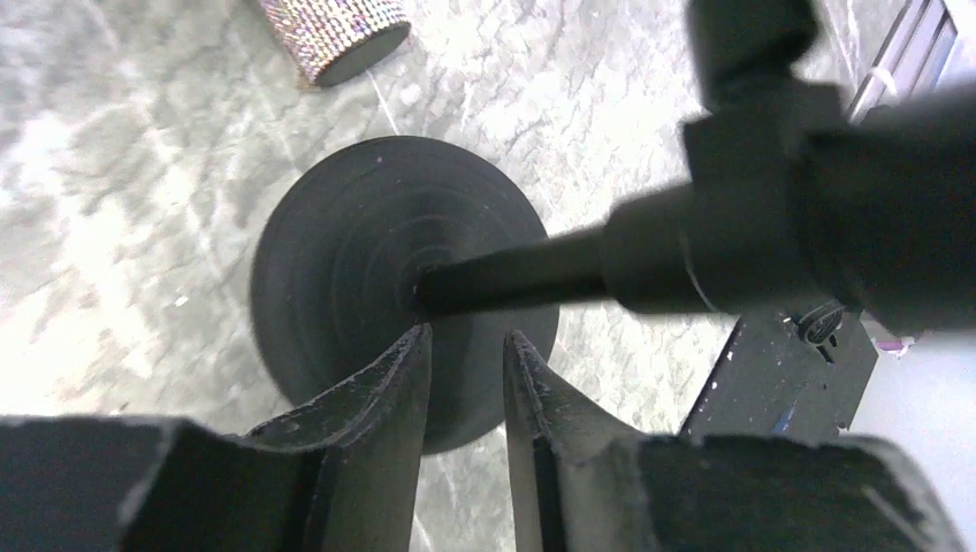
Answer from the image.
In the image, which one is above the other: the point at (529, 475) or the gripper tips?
In the image, the gripper tips are above the point at (529, 475).
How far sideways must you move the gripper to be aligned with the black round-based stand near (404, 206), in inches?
Should be 0.9in left.
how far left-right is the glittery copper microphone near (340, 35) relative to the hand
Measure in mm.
39mm left or so.
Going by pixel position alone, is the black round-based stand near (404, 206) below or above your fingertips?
In the image, the black round-based stand near (404, 206) is above the fingertips.
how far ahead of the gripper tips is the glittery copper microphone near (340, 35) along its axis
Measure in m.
Something like 0.070m.
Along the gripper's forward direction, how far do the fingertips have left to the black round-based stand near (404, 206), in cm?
That'd be 4.6cm.
